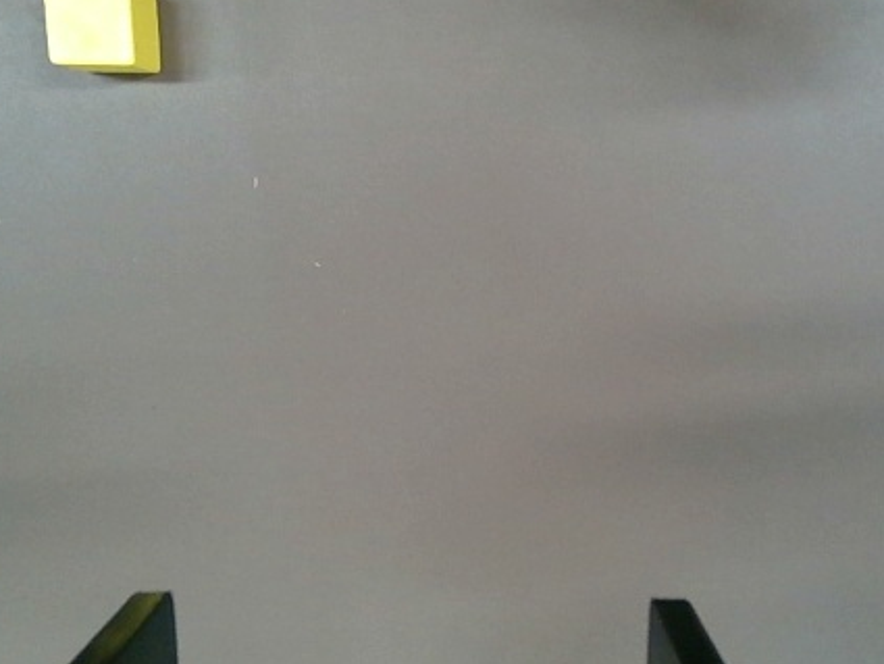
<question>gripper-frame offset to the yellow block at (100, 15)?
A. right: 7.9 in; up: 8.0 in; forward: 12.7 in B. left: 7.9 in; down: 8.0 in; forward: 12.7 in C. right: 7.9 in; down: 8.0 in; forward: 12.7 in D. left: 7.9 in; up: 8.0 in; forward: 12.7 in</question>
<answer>D</answer>
